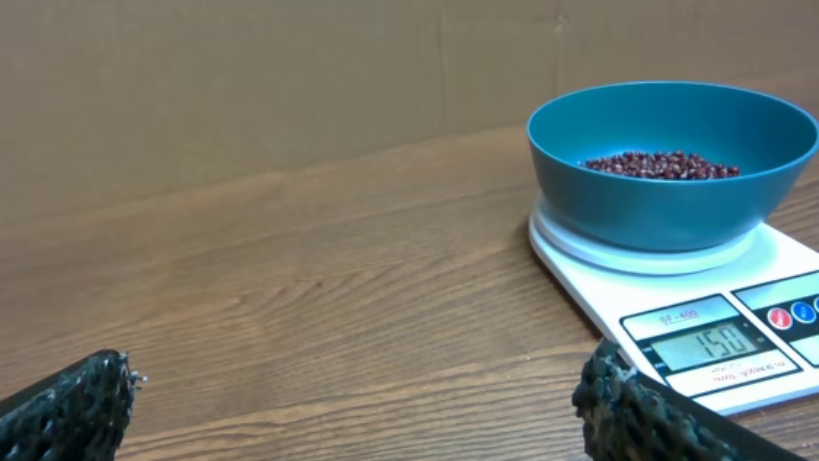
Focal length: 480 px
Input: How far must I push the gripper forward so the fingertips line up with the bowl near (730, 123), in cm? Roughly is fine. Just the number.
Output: 27
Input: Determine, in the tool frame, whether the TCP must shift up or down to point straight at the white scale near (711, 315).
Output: down
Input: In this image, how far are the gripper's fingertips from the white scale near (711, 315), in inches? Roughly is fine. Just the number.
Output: 11
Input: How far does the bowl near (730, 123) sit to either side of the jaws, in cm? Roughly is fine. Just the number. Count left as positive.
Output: -27
